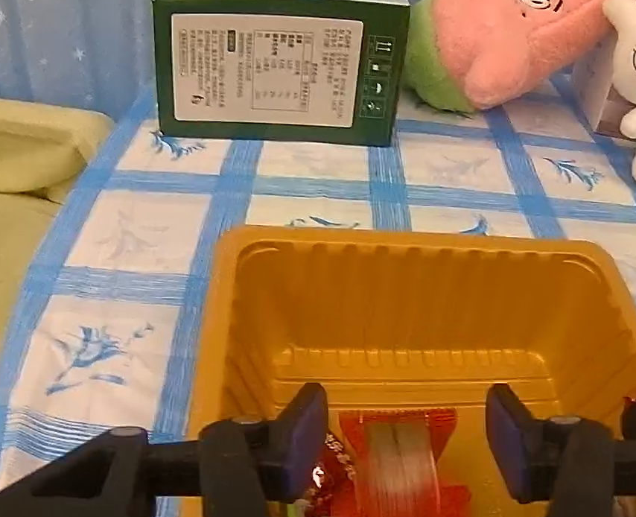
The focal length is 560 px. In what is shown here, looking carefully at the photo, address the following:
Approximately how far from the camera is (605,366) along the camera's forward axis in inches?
10.08

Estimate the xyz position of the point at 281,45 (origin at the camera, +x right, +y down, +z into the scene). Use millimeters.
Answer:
(-33, -167, 415)

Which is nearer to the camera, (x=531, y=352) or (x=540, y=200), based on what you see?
(x=531, y=352)

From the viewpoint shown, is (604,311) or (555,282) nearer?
(604,311)

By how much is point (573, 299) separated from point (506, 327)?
42 mm

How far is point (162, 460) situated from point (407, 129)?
44.8cm

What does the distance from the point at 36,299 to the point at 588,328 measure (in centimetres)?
33.1

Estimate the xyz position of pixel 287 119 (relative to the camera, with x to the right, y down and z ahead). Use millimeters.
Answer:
(-28, -116, 457)

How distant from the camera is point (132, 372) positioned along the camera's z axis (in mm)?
292

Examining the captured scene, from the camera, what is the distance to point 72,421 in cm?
26.6

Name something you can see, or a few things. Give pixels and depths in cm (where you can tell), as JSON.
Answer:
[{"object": "large red snack packet", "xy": [406, 460]}, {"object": "green box", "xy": [279, 43], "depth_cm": 41.4}, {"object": "pink plush", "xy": [514, 36], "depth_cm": 46.3}, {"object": "orange plastic tray", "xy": [424, 267], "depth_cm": 28.6}]

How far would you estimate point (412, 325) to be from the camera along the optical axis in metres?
0.303

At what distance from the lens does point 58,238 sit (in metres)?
0.366

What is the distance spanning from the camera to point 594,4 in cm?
45.0

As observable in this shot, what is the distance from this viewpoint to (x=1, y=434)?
252mm

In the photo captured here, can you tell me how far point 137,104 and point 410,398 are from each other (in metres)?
0.391

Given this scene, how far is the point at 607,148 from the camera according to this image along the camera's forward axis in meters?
0.499

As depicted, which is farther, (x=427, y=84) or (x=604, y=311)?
(x=427, y=84)
